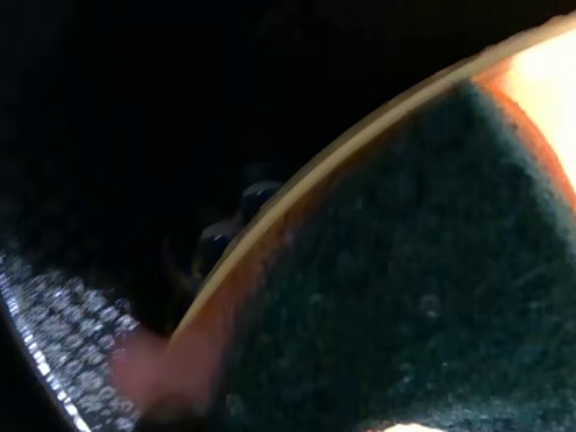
Input: What is the depth value of the point at 539,41? Give it in centimeters.
Output: That's 9.1 centimeters.
Input: In this picture, how far from the camera is the green sponge located at 427,321? Give it in centimeters.
Output: Estimated at 9.4 centimeters.
Input: In terms of distance to the camera, which is greater: the point at 203,377 or the point at 555,254?
Output: That would be the point at 555,254.
